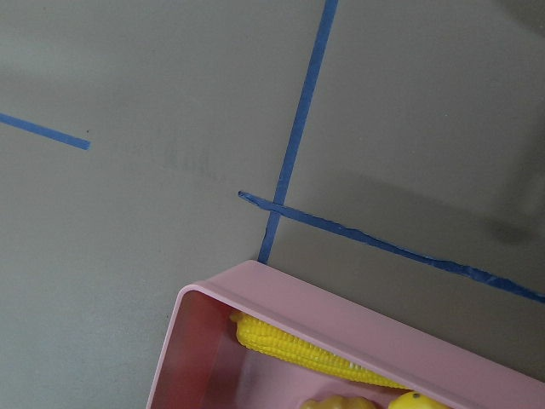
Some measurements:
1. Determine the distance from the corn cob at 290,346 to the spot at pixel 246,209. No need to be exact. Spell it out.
twelve centimetres
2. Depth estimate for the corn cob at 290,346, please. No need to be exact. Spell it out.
thirty-one centimetres
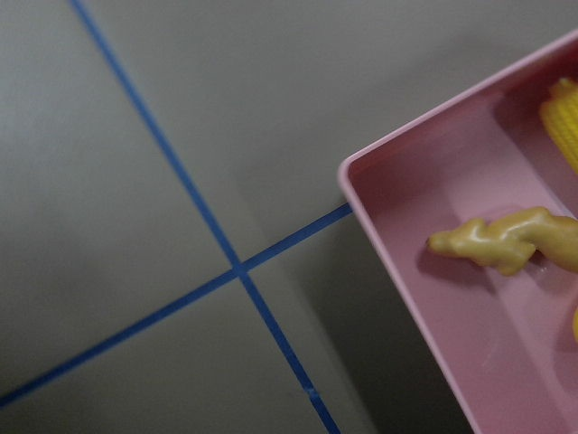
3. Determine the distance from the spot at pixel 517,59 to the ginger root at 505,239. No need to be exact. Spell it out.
sixteen centimetres
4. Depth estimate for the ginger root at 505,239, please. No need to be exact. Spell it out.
thirty-four centimetres
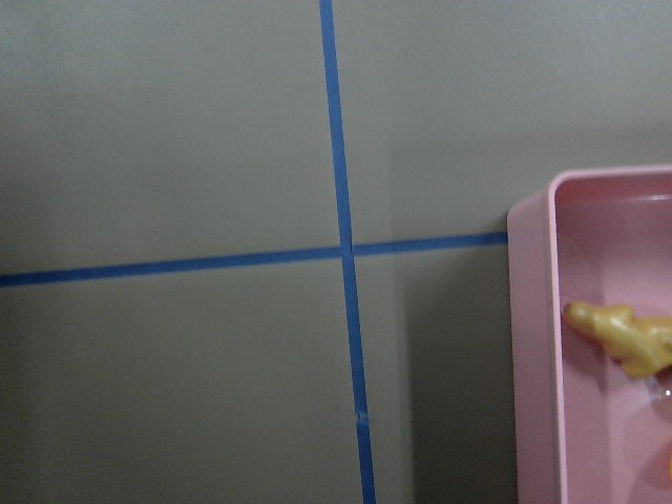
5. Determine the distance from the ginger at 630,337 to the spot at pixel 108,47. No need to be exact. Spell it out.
forty-six centimetres
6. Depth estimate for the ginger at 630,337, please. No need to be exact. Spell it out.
thirty-five centimetres
